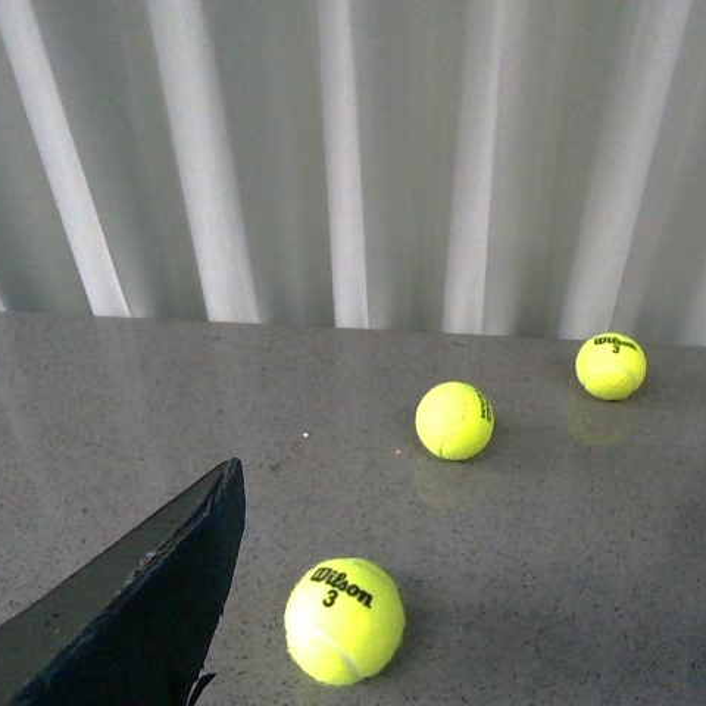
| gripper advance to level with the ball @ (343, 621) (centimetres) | 12 |
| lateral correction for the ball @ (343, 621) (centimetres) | 5 left |
